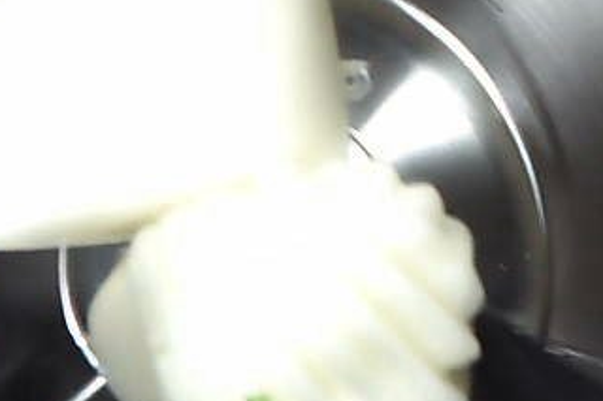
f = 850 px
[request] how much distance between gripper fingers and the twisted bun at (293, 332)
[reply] 2.8 centimetres.
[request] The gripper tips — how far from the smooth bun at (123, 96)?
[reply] 4.3 centimetres.
